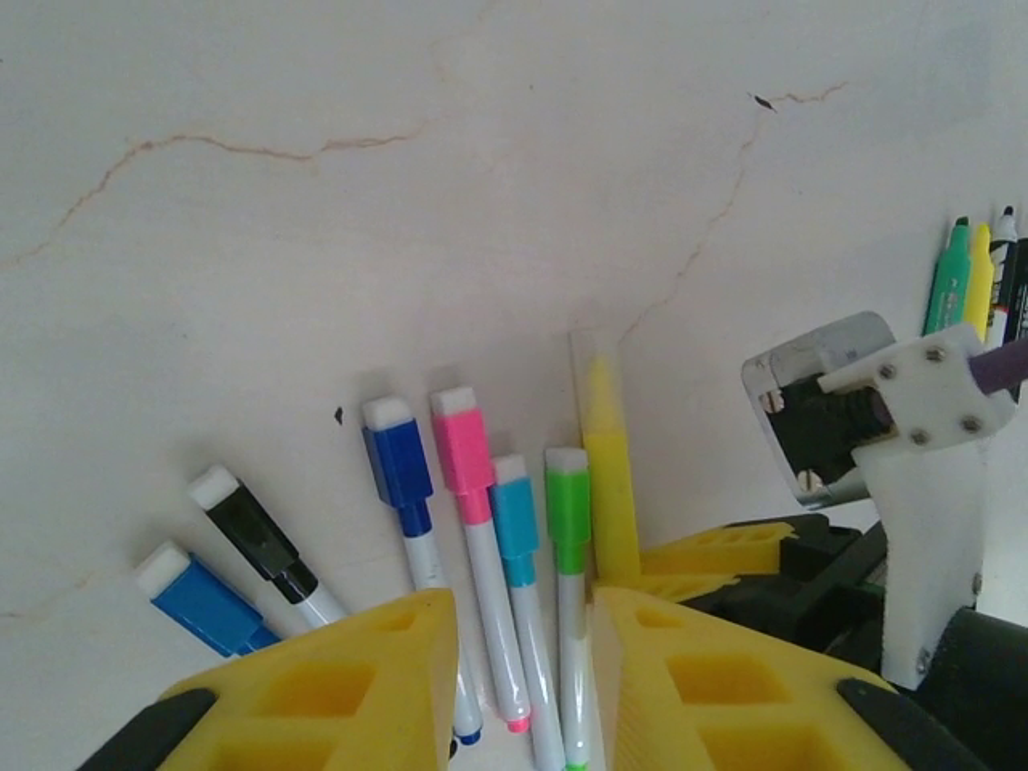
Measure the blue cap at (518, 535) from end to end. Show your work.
Physical size ≈ 4.2 cm
Endpoints: (504, 458), (527, 584)
Size in pixels = sqrt((527 - 504)^2 + (584 - 458)^2) = 128 px
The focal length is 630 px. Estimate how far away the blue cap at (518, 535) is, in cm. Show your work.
Depth = focal length * physical size / size in pixels = 630 * 4.2 / 128 = 20.7 cm
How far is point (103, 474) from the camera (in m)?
0.147
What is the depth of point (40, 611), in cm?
14.2
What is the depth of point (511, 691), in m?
0.201
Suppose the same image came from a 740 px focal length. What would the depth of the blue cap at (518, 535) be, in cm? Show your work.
Depth = focal length * physical size / size in pixels = 740 * 4.2 / 128 = 24.3 cm
